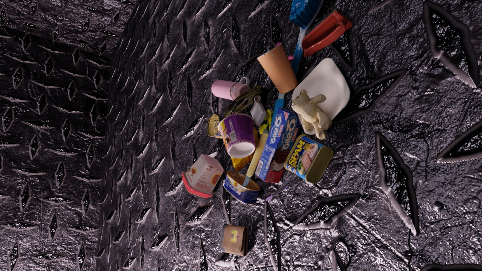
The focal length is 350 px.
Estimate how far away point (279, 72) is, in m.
0.925
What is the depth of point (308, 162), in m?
0.828
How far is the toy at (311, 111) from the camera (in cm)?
82.8
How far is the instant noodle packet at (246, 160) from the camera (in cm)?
111.6
